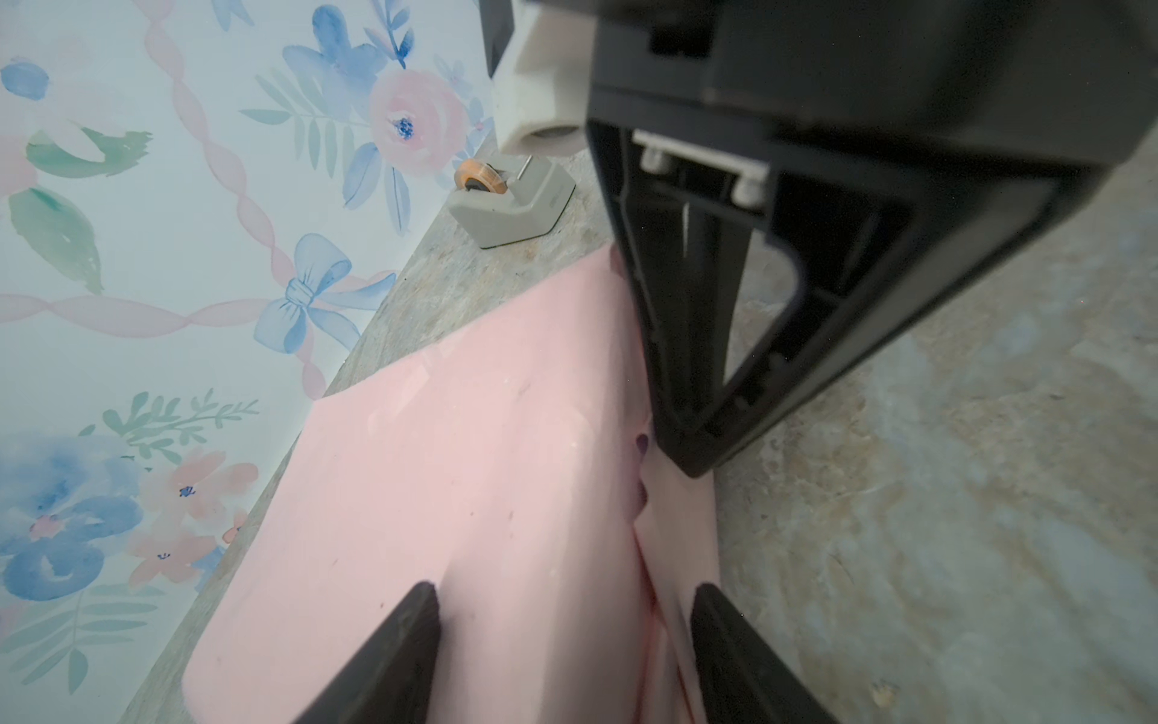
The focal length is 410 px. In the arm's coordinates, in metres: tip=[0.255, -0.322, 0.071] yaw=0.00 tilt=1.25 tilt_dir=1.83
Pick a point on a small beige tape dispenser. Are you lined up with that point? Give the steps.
Small beige tape dispenser: at (508, 200)
Where the gripper would land if lowered straight down: (566, 606)
Gap right in the picture ≈ -0.076 m
Gap up in the picture ≈ 0.291 m
Picture right, in the arm's axes = (cos(yaw), sin(yaw)) = (cos(0.00), sin(0.00)) = (1.000, 0.000)
Picture up, in the arm's axes = (-sin(yaw), cos(yaw)) = (0.000, 1.000)
Move = gap right × picture right + gap up × picture up = -0.076 × (1.000, 0.000) + 0.291 × (0.000, 1.000) = (-0.076, 0.291) m
New position = tip + move = (0.255, -0.322) + (-0.076, 0.291) = (0.179, -0.031) m
Length of the move = √((-0.076)² + 0.291²) = 0.301 m
Lined up (within 0.02 m)? 0.301 ≥ 0.02, so no
